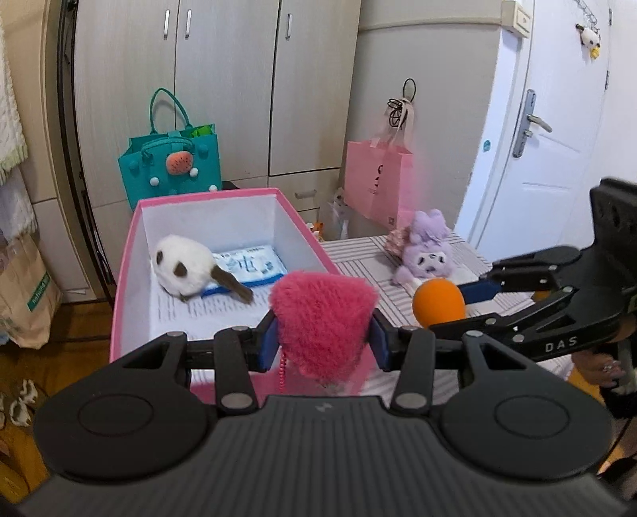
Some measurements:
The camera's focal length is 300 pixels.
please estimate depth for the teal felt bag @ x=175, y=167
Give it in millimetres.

~737 mm

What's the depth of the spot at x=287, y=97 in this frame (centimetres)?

~102 cm

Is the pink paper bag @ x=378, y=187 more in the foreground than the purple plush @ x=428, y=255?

no

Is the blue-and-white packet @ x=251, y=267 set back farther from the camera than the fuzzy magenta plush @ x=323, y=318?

yes

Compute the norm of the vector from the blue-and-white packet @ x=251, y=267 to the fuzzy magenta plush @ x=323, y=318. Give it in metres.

~0.30 m

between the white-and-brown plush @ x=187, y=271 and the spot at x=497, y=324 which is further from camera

the white-and-brown plush @ x=187, y=271

